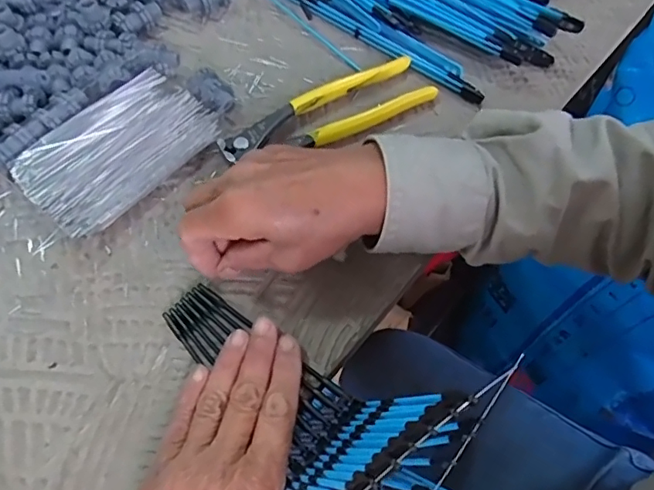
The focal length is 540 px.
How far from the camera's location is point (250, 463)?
261mm

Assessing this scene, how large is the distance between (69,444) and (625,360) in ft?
2.296

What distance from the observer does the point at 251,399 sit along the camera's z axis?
282 mm

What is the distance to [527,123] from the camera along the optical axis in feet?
0.942

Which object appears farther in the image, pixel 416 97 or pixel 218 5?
pixel 218 5

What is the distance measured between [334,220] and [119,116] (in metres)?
0.201

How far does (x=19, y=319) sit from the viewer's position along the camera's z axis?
1.054 feet

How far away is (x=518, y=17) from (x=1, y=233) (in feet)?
1.330

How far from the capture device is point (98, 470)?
11.06 inches

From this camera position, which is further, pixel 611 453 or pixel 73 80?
pixel 611 453

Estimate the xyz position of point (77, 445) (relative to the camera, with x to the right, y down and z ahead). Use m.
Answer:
(-0.133, 0.107, 0.287)

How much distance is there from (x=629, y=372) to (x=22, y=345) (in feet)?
2.401

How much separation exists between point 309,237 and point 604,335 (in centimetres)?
61.1

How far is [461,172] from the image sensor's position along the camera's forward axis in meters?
0.287

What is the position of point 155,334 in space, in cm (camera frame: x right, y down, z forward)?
(-10.1, 5.3, 31.8)

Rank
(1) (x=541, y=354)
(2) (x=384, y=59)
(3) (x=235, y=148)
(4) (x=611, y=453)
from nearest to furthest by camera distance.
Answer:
(3) (x=235, y=148) → (2) (x=384, y=59) → (4) (x=611, y=453) → (1) (x=541, y=354)

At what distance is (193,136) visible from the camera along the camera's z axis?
0.379 m

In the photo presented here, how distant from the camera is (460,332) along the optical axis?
3.372 feet

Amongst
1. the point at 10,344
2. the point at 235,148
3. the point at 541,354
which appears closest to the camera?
the point at 10,344

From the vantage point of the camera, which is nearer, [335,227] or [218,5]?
[335,227]

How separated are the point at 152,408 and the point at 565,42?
404mm

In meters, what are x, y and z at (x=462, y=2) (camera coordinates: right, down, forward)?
(0.108, -0.193, 0.426)

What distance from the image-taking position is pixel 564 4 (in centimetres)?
45.2
